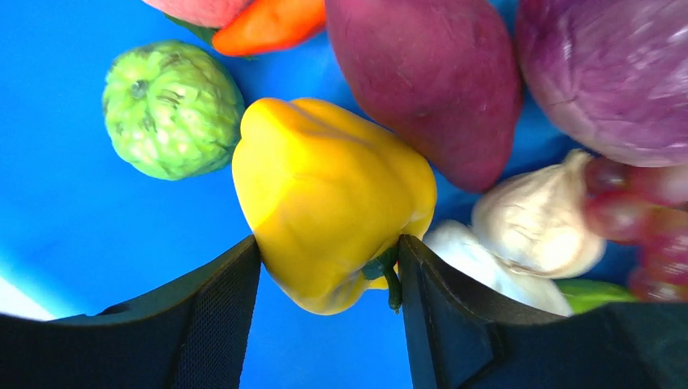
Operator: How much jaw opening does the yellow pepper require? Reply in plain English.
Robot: Looks like 6.8 centimetres.
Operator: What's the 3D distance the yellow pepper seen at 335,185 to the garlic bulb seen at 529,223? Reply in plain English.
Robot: 8.1 centimetres or so.
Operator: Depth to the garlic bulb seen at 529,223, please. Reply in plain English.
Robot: 13.8 centimetres or so.
